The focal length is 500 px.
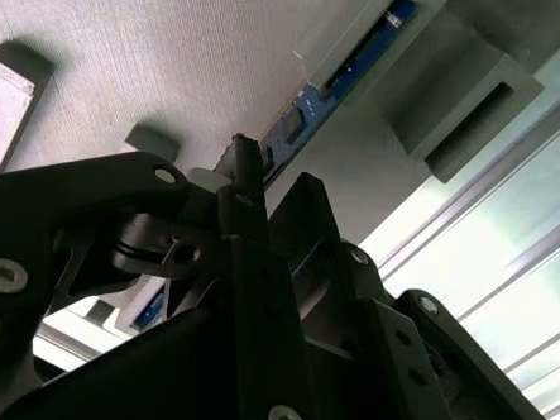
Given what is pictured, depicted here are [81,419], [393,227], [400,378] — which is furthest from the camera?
[393,227]

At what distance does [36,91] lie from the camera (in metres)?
0.147

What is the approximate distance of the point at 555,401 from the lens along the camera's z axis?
23.9 cm

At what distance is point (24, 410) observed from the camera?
58mm

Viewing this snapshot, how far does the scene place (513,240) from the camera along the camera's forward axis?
194 millimetres

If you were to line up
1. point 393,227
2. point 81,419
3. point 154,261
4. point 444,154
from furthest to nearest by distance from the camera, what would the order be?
point 393,227, point 444,154, point 154,261, point 81,419

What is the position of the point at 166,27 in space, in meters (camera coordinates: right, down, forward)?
(-0.034, -0.054, 0.147)

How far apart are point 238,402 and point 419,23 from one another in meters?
0.100

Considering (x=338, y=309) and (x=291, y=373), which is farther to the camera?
(x=338, y=309)

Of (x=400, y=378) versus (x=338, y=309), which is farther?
(x=338, y=309)

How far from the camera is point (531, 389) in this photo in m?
0.235

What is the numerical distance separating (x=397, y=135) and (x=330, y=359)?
85 millimetres

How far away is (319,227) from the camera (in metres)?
0.134

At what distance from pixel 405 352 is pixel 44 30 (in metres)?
0.134

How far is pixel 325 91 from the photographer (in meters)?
0.135

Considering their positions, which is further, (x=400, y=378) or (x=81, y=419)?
(x=400, y=378)

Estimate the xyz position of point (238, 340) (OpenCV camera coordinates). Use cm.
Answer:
(-0.6, 2.0, 7.7)

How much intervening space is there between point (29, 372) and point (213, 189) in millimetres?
71

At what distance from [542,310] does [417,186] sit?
8.4 centimetres

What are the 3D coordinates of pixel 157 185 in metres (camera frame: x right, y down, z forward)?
(-0.027, -0.005, 0.107)

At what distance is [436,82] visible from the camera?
0.495 ft

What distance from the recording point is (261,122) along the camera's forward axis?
16.3cm

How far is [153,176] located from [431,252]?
0.124 meters
